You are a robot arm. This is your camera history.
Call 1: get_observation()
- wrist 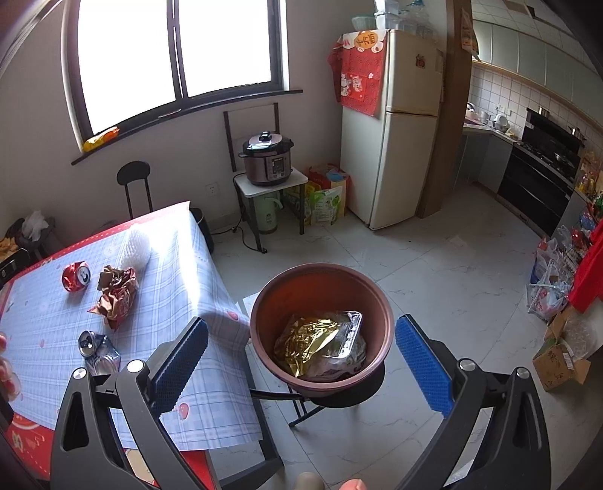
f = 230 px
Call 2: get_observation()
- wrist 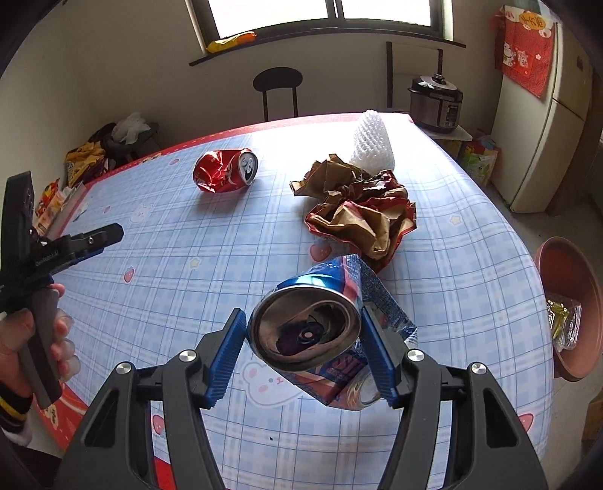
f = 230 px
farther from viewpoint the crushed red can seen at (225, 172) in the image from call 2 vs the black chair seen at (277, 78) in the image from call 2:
the black chair
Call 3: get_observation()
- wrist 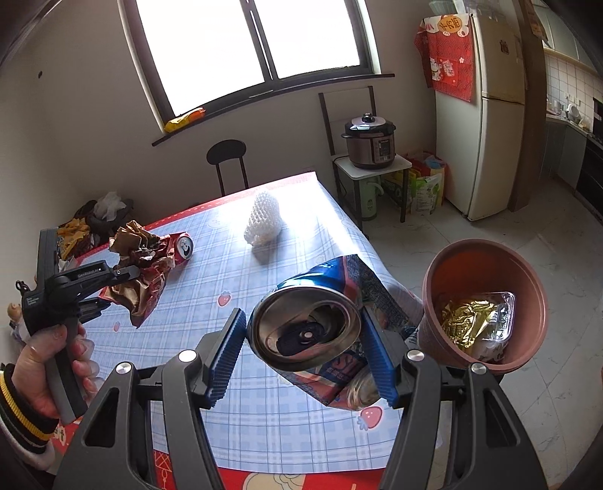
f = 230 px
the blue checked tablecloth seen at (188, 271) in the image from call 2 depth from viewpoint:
27.5 cm
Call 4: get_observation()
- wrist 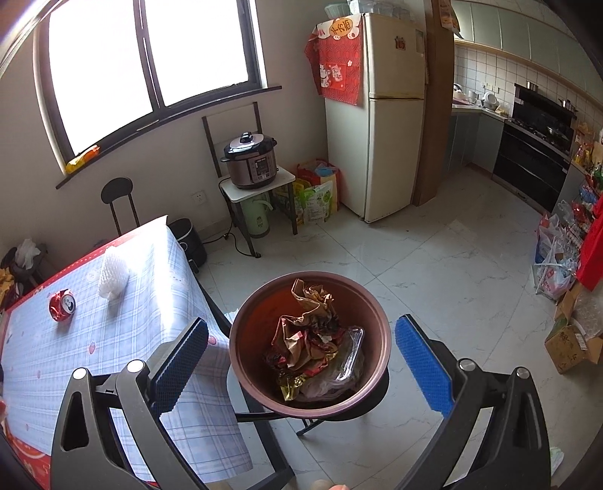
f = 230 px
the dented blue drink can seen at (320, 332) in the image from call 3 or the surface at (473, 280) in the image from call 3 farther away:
the surface at (473, 280) in the image from call 3
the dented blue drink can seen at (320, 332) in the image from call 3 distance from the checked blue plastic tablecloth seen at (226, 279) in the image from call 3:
33.2 cm
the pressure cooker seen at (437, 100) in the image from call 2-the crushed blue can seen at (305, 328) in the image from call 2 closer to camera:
the crushed blue can
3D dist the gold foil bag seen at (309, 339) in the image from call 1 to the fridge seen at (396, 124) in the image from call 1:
120.7 cm
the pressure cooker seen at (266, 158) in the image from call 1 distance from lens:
114.4 cm
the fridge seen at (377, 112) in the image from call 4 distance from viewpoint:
101.5 cm
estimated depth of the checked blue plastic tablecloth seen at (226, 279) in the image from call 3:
40.4 cm
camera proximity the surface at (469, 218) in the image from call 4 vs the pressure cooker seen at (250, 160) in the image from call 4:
the pressure cooker seen at (250, 160) in the image from call 4
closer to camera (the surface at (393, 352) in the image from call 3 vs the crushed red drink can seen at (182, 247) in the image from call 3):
the surface at (393, 352) in the image from call 3
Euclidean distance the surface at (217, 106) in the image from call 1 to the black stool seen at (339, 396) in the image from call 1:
152.9 cm
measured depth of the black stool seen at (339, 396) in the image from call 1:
50.9 cm
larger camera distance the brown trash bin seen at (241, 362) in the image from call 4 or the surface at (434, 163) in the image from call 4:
the surface at (434, 163) in the image from call 4
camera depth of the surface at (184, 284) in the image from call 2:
26.5 cm
